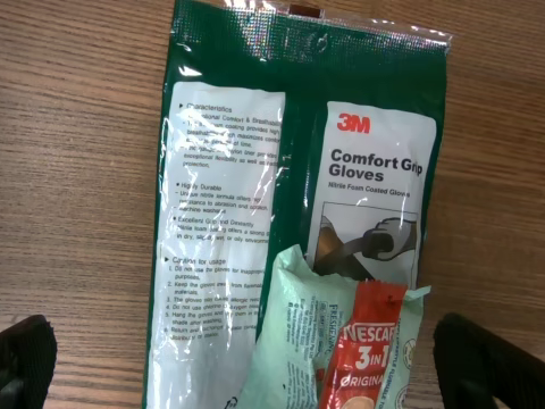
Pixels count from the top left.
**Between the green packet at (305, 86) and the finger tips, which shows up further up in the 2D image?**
The green packet at (305, 86) is further up in the 2D image.

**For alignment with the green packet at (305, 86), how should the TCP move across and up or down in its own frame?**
Aligning the claw with the green packet at (305, 86) in the tool frame takes 1.1 in to the right and 1.8 in up.

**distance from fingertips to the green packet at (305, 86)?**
The gap from the gripper tips to the green packet at (305, 86) is around 4.7 in.

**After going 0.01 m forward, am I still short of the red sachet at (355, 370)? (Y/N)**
Y

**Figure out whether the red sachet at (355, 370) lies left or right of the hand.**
Measured against the claw, the red sachet at (355, 370) lies right.

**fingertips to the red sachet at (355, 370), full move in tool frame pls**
The TCP reaches the red sachet at (355, 370) after a tool-frame translation of 1.6 in to the right, 1.5 in down and 0.8 in forward.

